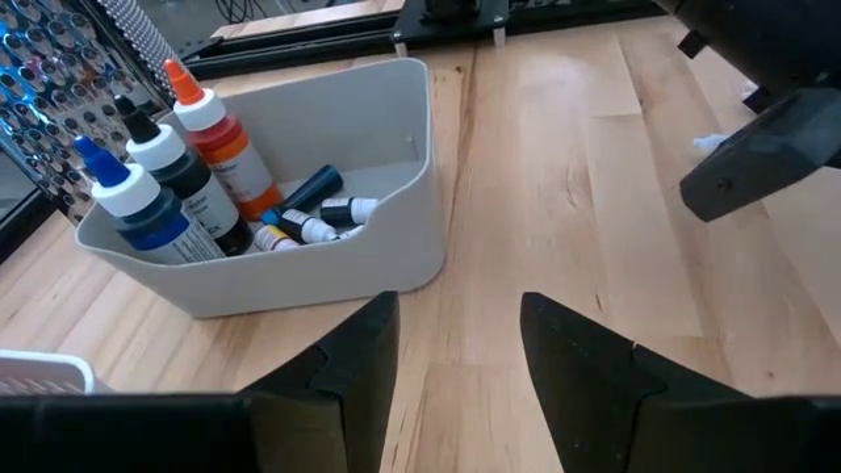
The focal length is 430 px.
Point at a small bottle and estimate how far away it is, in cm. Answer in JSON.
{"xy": [220, 139], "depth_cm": 27.4}
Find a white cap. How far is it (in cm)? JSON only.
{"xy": [126, 197], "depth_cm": 21.6}
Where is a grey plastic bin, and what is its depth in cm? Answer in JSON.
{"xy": [346, 118], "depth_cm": 29.8}
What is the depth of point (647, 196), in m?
0.27
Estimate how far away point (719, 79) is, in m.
0.34
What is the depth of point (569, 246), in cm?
25.6
